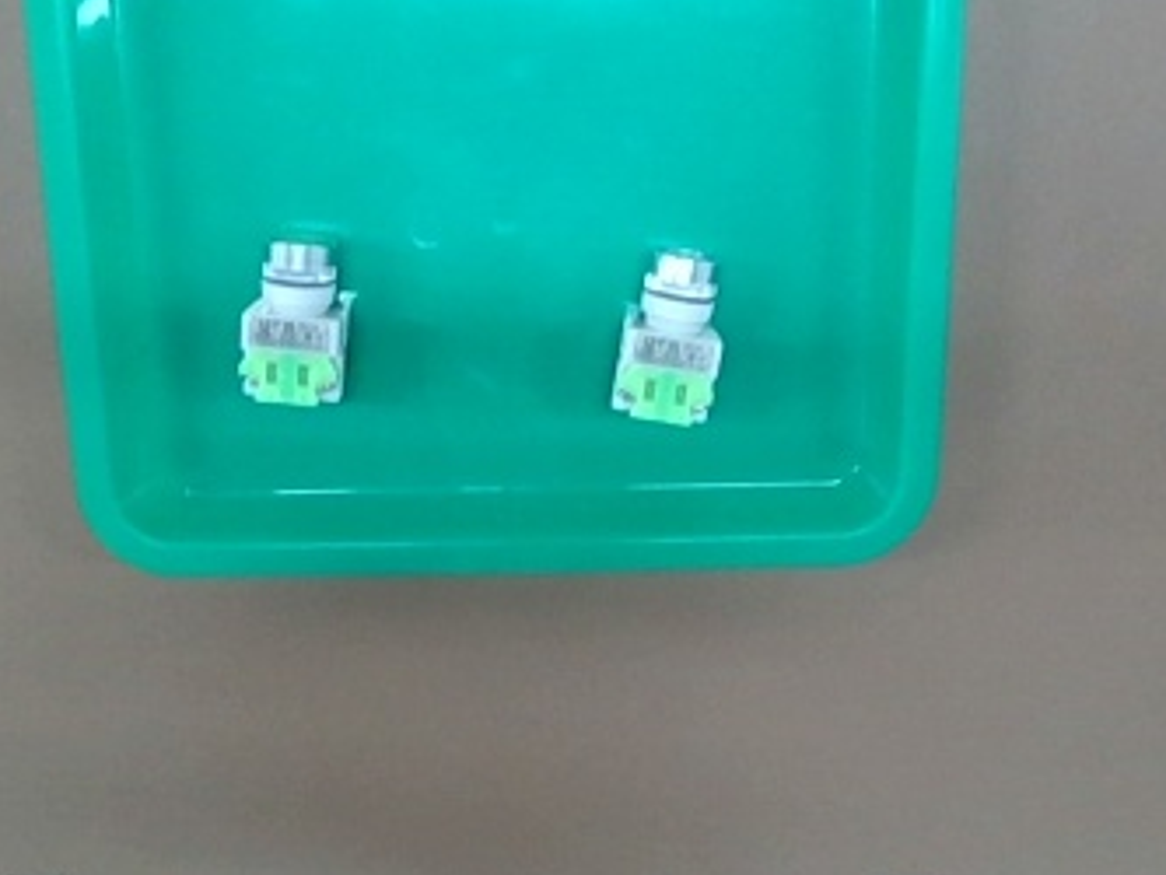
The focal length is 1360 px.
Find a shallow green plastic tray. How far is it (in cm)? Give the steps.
Position in the image: (502, 75)
Edge pixels: (49, 218), (949, 209)
Size in pixels = sqrt((949 - 49)^2 + (218 - 209)^2) = 900 px
Physical size ≈ 33.0 cm
Distance = focal length * physical size / size in pixels = 1360 * 33.0 / 900 = 49.9 cm
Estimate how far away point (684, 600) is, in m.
0.569
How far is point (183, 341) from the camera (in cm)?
53.5
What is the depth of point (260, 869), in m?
0.598
